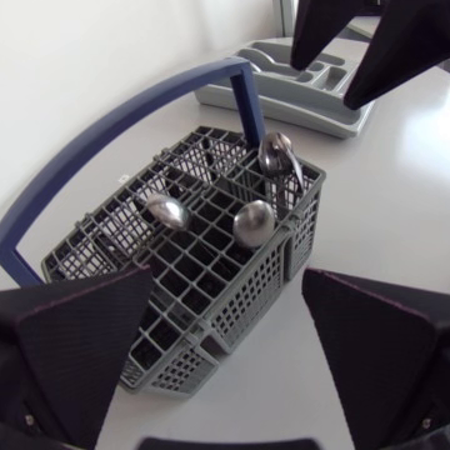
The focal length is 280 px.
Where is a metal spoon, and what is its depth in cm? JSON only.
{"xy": [255, 220], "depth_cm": 16.3}
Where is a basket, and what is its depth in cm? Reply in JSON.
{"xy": [219, 280], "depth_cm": 17.4}
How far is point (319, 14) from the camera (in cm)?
14.4
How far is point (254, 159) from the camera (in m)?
0.243
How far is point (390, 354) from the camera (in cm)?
5.1
